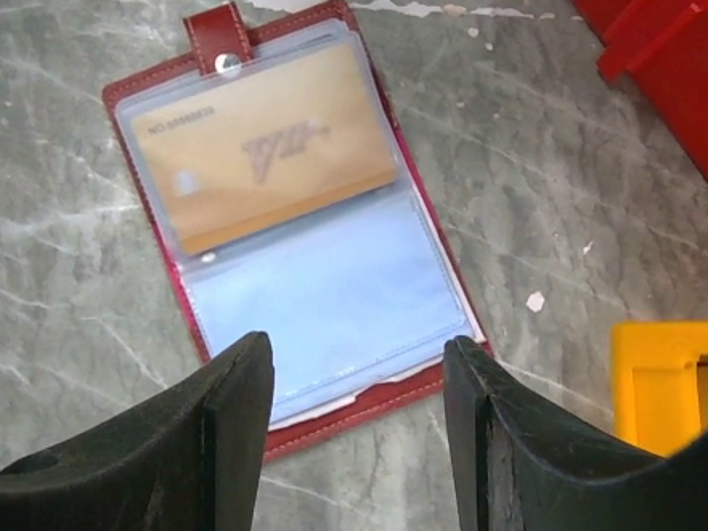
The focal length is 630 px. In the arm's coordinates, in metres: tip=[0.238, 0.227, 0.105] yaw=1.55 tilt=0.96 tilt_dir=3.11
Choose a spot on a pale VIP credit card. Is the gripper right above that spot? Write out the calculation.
Pale VIP credit card: at (267, 146)
Spot straight below the gripper: (370, 332)
Offset right in the picture ~ -0.038 m
Offset up in the picture ~ 0.069 m
Picture right, in the arm's axes = (cos(yaw), sin(yaw)) = (cos(1.55), sin(1.55)) = (0.021, 1.000)
Picture up, in the arm's axes = (-sin(yaw), cos(yaw)) = (-1.000, 0.021)
Move = offset right * picture right + offset up * picture up = -0.038 * (0.021, 1.000) + 0.069 * (-1.000, 0.021) = (-0.070, -0.037) m
Goal = tip + move = (0.238, 0.227) + (-0.070, -0.037) = (0.168, 0.190) m
Distance to move = sqrt((-0.070)**2 + (-0.037)**2) = 0.079 m
Lined up (within 0.02 m)? 0.079 >= 0.02, so no
